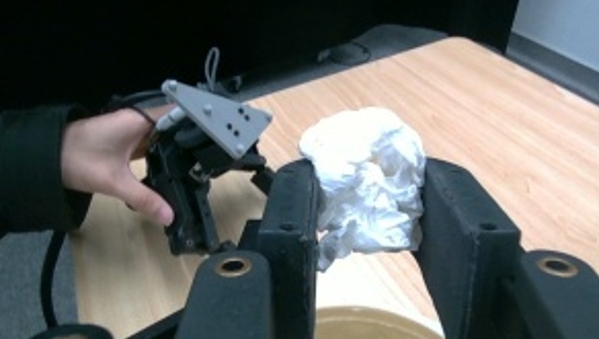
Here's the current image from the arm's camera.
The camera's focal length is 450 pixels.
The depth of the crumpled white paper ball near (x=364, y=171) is 98 mm.
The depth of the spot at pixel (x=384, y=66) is 643 mm.
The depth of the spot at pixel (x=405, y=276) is 368 mm.
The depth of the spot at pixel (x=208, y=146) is 337 mm.
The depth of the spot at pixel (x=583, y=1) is 1469 mm.
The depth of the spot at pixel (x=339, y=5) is 1632 mm.
